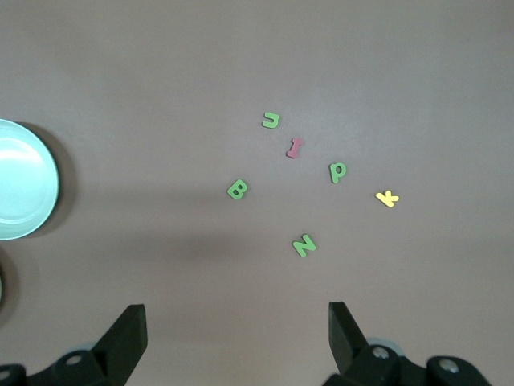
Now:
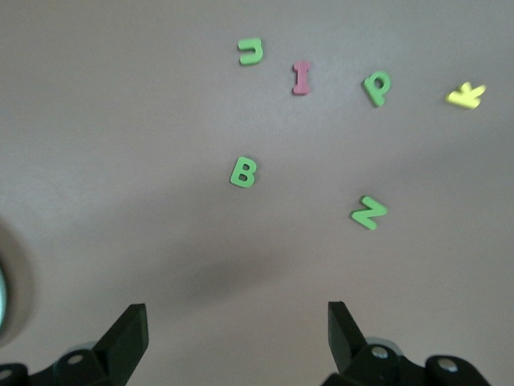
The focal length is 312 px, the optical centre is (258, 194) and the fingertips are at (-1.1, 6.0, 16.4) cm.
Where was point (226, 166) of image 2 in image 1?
[228, 181]
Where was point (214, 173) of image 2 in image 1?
[218, 182]
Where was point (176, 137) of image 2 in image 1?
[205, 152]
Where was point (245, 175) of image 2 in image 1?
[237, 191]
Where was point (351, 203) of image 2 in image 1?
[296, 235]
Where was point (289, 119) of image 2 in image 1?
[278, 168]
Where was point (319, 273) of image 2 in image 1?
[259, 272]
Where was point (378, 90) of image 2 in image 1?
[337, 173]
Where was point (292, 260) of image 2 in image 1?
[246, 256]
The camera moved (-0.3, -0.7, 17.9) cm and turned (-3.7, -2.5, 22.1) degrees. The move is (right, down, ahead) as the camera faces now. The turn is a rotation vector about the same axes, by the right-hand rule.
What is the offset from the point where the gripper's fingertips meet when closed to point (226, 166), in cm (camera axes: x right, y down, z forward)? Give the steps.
Same point in image 1: (228, 181)
Lens distortion: small
Without the rotation = (228, 181) rotated by (3.7, 2.5, -22.1) degrees = (235, 171)
Disparity in x = 235 - 226 = 9 px, too small to triangulate
Depth by eye: about 34.4 cm
Right of the camera = (x - centre x) * depth / focal length = (226 - 258) * 34.4 / 312 = -3.5 cm
Down from the camera = (y - centre y) * depth / focal length = (166 - 194) * 34.4 / 312 = -3.1 cm
From the fingertips = (right, down, depth) - fingertips = (-3.5, -3.1, 34.4) - (-1.1, 6.0, 16.4) = (-2.4, -9.1, 18.0) cm
Between the fingers? no
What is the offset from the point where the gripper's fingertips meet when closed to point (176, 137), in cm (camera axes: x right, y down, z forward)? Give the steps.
Same point in image 1: (205, 152)
Lens distortion: small
Without the rotation = (205, 152) rotated by (3.7, 2.5, -22.1) degrees = (202, 153)
Disparity in x = 202 - 176 = 26 px
Pixels from centre = 202 - 258 = -56 px
Depth = (focal length * move right - pixels from centre * move ahead) / disparity = (312 * (-0.3) - (-56) * 17.9) / 26 = (-93.6 - (-1002.4)) / 26 = 908.8 / 26 = 35.0 cm
Right of the camera = (x - centre x) * depth / focal length = (176 - 258) * 35.0 / 312 = -9.2 cm
Down from the camera = (y - centre y) * depth / focal length = (137 - 194) * 35.0 / 312 = -6.4 cm
From the fingertips = (right, down, depth) - fingertips = (-9.2, -6.4, 35.0) - (-1.1, 6.0, 16.4) = (-8.1, -12.4, 18.6) cm
Between the fingers? no
